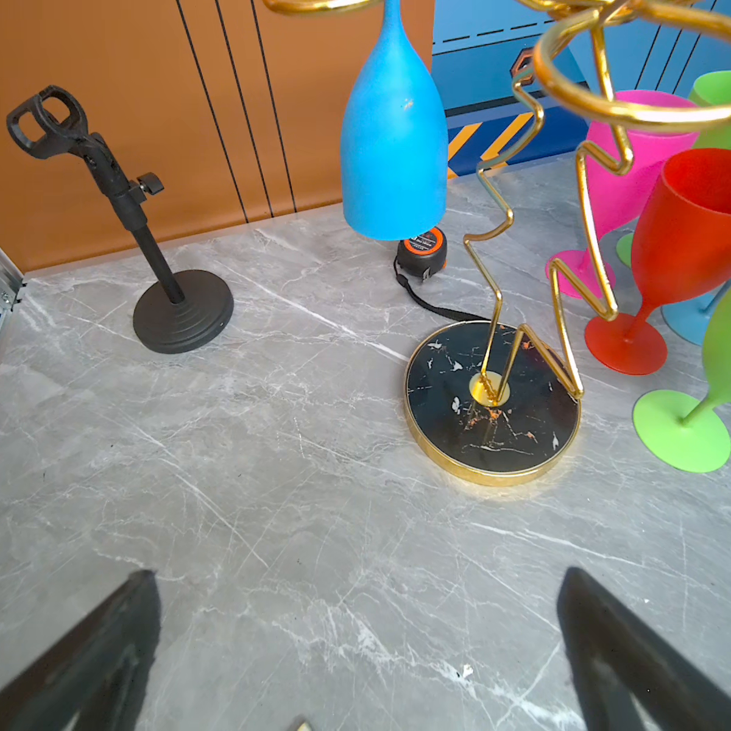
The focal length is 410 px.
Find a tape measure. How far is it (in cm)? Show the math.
Location: (421, 257)
Edges: (398, 265), (446, 247)
Span in pixels = sqrt((446 - 398)**2 + (265 - 247)**2) = 51 px
Actual span ~ 5.6 cm
Depth = focal length * actual span / span in pixels = 410 * 5.6 / 51 = 45.0 cm
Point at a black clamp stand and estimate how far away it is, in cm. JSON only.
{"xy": [186, 306], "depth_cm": 45.5}
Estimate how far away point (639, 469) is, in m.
0.342
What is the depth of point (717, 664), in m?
0.267
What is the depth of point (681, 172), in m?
0.316
